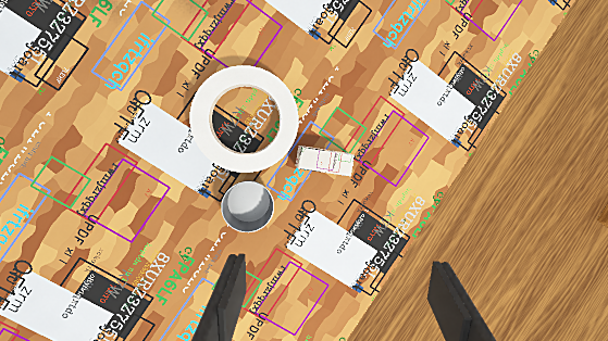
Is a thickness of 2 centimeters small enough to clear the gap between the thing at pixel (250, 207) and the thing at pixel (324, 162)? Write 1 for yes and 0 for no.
1

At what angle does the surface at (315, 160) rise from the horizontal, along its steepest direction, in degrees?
0°.

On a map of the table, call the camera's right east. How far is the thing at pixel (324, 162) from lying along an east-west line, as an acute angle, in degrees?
9°.

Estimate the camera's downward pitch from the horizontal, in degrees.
80°.

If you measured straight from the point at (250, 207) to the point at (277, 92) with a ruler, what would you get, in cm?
14 centimeters.

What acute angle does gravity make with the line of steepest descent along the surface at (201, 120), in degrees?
90°.

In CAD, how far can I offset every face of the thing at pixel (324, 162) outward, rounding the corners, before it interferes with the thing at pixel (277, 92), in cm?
1 centimeter.

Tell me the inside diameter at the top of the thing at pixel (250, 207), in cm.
5 centimeters.

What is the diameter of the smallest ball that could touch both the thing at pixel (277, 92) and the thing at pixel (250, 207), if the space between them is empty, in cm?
1 centimeter.

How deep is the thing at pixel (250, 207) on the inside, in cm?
3 centimeters.

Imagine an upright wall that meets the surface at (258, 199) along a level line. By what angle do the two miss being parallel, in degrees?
90°.

